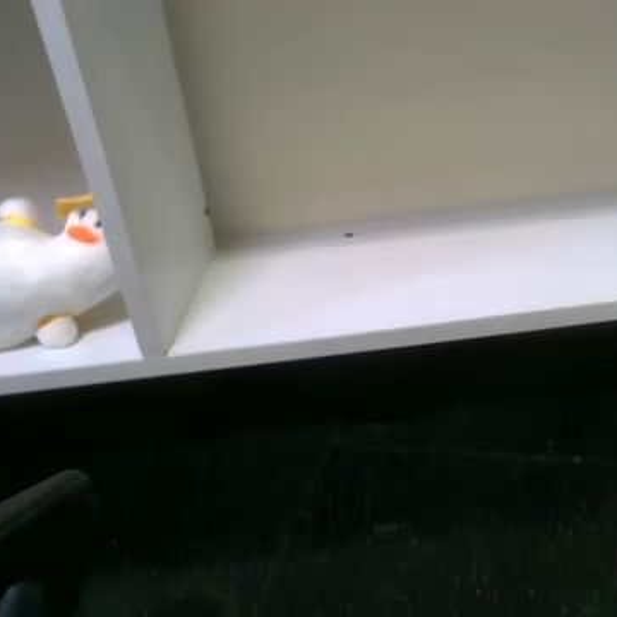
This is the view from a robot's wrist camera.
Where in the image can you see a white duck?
(9, 280)
